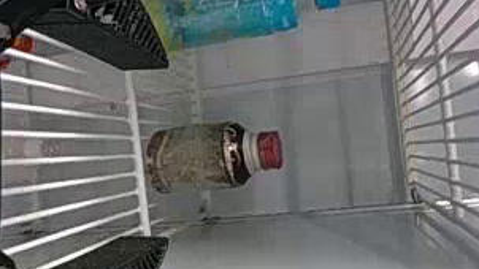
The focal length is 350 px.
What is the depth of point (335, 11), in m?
0.465
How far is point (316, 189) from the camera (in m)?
0.490
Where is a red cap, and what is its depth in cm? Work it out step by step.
Pixel: (270, 151)
Edges: (268, 132), (272, 168)
Span in the image = sqrt((272 - 268)^2 + (168 - 132)^2) = 36 px
Actual span ≈ 3.5 cm
Depth = focal length * actual span / span in the image = 350 * 3.5 / 36 = 34.0 cm
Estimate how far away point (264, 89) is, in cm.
49.3
